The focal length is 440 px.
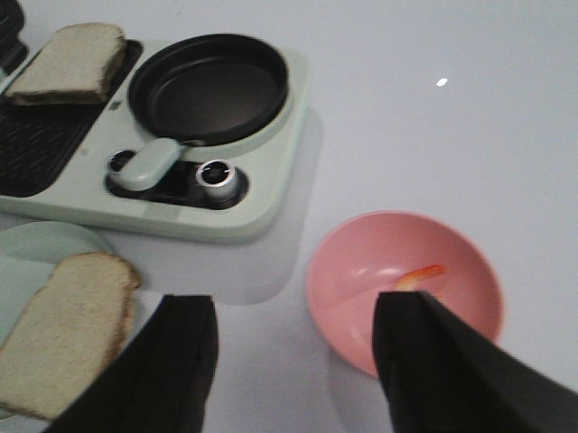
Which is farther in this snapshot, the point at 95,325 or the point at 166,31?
the point at 166,31

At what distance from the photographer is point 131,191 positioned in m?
0.385

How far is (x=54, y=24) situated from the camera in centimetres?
69.2

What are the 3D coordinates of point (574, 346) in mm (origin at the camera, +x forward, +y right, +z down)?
(328, 211, 103)

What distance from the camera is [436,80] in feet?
1.721

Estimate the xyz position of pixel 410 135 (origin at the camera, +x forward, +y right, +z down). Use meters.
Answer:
(0.476, 0.132, -0.075)

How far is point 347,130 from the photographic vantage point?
49.0cm

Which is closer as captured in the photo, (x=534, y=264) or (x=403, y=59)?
(x=534, y=264)

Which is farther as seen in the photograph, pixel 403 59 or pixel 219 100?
pixel 403 59

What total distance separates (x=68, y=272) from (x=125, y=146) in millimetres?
125

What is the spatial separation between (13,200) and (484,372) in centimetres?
42.8

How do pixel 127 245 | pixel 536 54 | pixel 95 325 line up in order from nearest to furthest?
pixel 95 325, pixel 127 245, pixel 536 54

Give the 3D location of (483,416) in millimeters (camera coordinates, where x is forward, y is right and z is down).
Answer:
(71, 31, 33)

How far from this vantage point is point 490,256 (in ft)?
1.247

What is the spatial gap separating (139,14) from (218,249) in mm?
458

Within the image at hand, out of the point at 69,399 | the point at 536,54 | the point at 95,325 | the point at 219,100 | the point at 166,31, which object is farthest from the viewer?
the point at 166,31

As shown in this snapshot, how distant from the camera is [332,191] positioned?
43.9 cm

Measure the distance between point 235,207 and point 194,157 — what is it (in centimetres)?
7.2

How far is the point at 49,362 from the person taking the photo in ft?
1.133

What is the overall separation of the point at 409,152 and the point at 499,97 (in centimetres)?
13.1

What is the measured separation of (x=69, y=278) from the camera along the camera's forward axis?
1.262 ft

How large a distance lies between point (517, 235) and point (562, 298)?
0.202ft

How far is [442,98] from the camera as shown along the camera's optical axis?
50.5 centimetres
